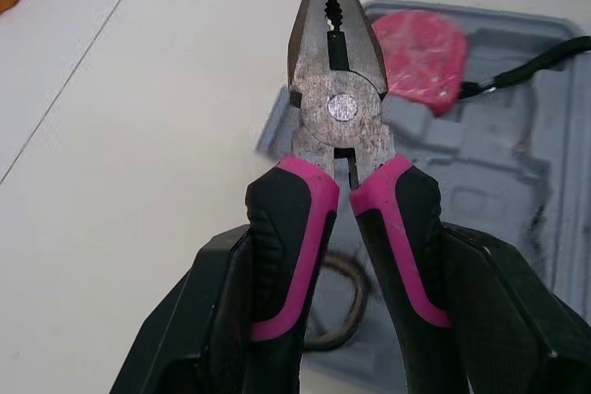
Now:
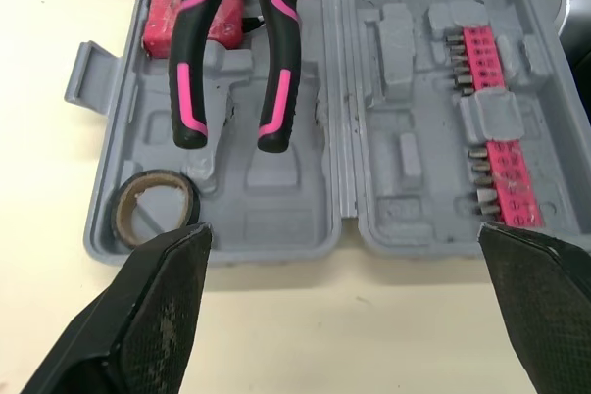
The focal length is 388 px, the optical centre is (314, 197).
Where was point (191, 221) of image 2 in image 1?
[357, 326]
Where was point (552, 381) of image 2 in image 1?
on the gripper
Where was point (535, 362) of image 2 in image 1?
on the gripper
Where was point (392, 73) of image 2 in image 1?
out of view
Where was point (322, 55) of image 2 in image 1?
[561, 156]
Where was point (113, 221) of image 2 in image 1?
hidden
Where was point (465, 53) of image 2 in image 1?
out of view
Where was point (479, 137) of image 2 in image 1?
out of view
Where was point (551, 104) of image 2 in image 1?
out of view
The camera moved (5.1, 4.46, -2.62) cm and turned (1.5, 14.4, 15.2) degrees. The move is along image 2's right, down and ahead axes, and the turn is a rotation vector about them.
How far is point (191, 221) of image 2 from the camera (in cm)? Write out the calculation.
In image 1: (357, 326)
Lens distortion: small
Corrected for the turn = (357, 326) rotated by (-1.5, -14.4, -15.2) degrees = (294, 333)
Disparity in y = 333 - 221 = 112 px
Pixels from centre = 333 - 197 = 136 px
Depth = (focal length * move down - pixels from centre * move ahead) / disparity = (388 * 4.46 - 136 * (-2.62)) / 112 = (1730.48 - (-356.32)) / 112 = 2086.8 / 112 = 18.6 cm
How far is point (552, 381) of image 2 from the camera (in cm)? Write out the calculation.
In image 1: it moves with the camera, so can't triangulate
Depth by eye ~ 7.1 cm
